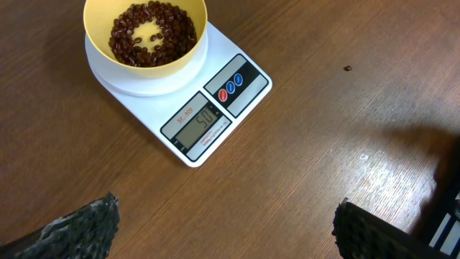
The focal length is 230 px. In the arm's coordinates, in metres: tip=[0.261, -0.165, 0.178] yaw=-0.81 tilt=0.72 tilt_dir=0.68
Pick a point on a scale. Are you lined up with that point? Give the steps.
Scale: at (190, 111)
Where the gripper would land, going straight down: (217, 198)
Offset right in the picture ≈ -0.035 m
Offset up in the picture ≈ 0.100 m
Picture right, in the arm's axes = (cos(yaw), sin(yaw)) = (cos(-0.81), sin(-0.81)) = (0.689, -0.724)
Picture up, in the arm's axes = (-sin(yaw), cos(yaw)) = (0.724, 0.689)
Move = offset right * picture right + offset up * picture up = -0.035 * (0.689, -0.724) + 0.100 * (0.724, 0.689) = (0.048, 0.094) m
New position = tip + move = (0.261, -0.165) + (0.048, 0.094) = (0.309, -0.071) m
Length of the move = sqrt(0.048^2 + 0.094^2) = 0.106 m
Lined up (within 0.02 m)? 0.106 >= 0.02, so no
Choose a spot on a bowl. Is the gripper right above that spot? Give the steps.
Bowl: at (103, 11)
Where the gripper would land, going straight down: (217, 198)
Offset right in the picture ≈ -0.126 m
Offset up in the picture ≈ 0.189 m
Picture right, in the arm's axes = (cos(yaw), sin(yaw)) = (cos(-0.81), sin(-0.81)) = (0.689, -0.724)
Picture up, in the arm's axes = (-sin(yaw), cos(yaw)) = (0.724, 0.689)
Move = offset right * picture right + offset up * picture up = -0.126 * (0.689, -0.724) + 0.189 * (0.724, 0.689) = (0.050, 0.221) m
New position = tip + move = (0.261, -0.165) + (0.050, 0.221) = (0.311, 0.056) m
Length of the move = sqrt(0.050^2 + 0.221^2) = 0.227 m
Lined up (within 0.02 m)? 0.227 >= 0.02, so no
